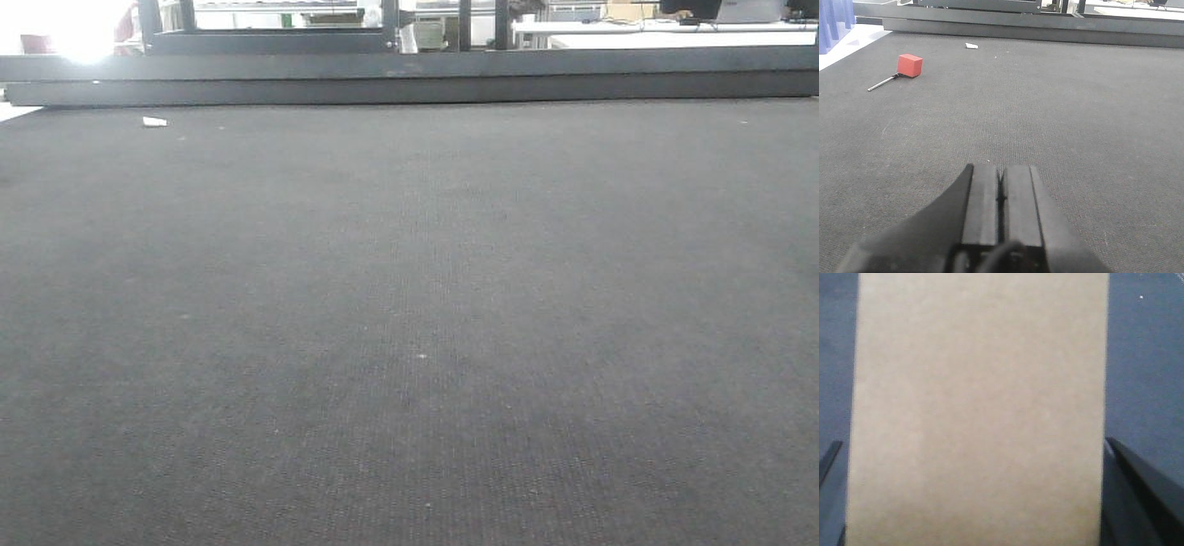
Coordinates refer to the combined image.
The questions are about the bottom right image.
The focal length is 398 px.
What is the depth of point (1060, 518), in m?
0.085
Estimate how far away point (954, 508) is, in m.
0.086
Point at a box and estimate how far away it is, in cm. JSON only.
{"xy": [981, 338], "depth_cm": 8.6}
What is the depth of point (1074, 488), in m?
0.085
